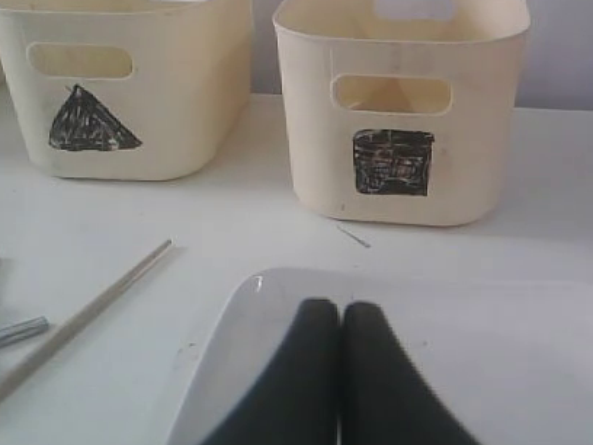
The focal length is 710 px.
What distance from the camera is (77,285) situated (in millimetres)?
489

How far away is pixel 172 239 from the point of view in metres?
0.531

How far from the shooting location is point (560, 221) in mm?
519

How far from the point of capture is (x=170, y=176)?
60.5 cm

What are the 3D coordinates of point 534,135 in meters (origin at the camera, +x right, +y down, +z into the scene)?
(0.220, -0.079, 0.648)

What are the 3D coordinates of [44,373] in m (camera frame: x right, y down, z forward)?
(-0.139, 0.082, 0.420)

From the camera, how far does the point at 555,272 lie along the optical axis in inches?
18.37

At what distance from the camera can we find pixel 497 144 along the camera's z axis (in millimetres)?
484

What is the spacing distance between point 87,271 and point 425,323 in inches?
9.08

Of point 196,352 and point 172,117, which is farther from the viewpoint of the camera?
point 172,117

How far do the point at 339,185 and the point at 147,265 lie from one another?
144 millimetres

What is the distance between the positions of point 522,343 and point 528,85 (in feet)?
1.386

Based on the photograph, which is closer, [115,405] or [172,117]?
[115,405]

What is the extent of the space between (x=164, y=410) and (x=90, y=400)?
0.042m

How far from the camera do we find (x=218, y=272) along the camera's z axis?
19.36 inches

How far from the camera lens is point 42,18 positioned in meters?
0.520

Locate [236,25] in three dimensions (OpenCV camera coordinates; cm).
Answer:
(-5.5, -18.0, 64.6)

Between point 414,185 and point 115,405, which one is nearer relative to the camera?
point 115,405

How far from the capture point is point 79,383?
41.1 centimetres

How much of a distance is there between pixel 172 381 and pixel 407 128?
215 millimetres

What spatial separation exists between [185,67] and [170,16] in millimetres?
43
